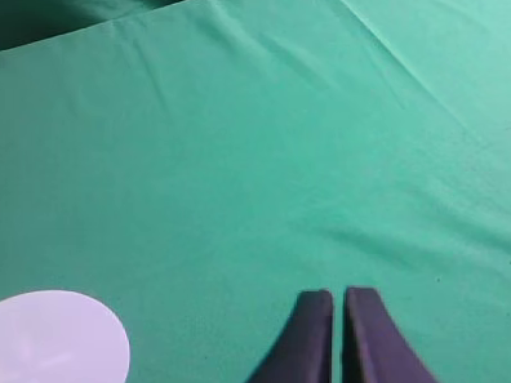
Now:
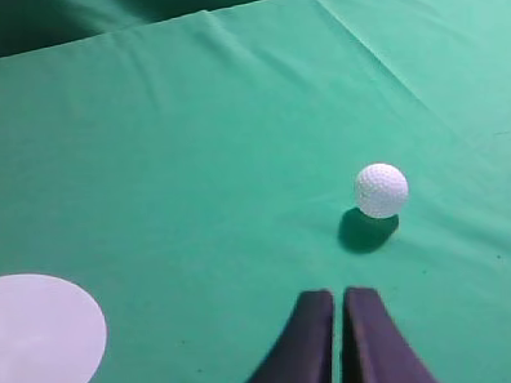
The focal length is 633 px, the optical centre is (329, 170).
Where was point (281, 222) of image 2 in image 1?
[295, 229]
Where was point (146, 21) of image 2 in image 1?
[148, 6]
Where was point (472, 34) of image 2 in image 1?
[481, 16]
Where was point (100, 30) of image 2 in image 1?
[101, 18]
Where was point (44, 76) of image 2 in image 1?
[48, 71]
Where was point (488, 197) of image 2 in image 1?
[499, 199]
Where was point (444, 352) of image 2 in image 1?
[459, 365]
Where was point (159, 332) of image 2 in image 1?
[180, 347]
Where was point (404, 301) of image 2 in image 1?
[419, 311]
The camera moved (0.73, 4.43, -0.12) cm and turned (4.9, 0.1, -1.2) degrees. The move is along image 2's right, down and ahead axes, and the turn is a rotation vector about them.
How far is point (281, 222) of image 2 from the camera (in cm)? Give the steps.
In image 1: (295, 229)
Lens distortion: small
Corrected for the turn = (295, 229) rotated by (-4.9, -0.1, 1.2) degrees = (292, 283)
Shift in y = 283 - 222 = 61 px
Pixels from centre = 283 - 170 = 113 px
Depth = (focal length × move down - pixels from centre × move ahead) / shift = (633 × 4.43 - 113 × (-0.12)) / 61 = (2804.19 - (-13.56)) / 61 = 2817.75 / 61 = 46.2 cm
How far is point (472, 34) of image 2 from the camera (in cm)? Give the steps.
In image 1: (481, 16)
Lens distortion: small
Corrected for the turn = (481, 16) rotated by (-4.9, -0.1, 1.2) degrees = (480, 75)
Shift in y = 75 - 34 = 41 px
Pixels from centre = 75 - 170 = -95 px
Depth = (focal length × move down - pixels from centre × move ahead) / shift = (633 × 4.43 - (-95) × (-0.12)) / 41 = (2804.19 - 11.4) / 41 = 2792.79 / 41 = 68.1 cm
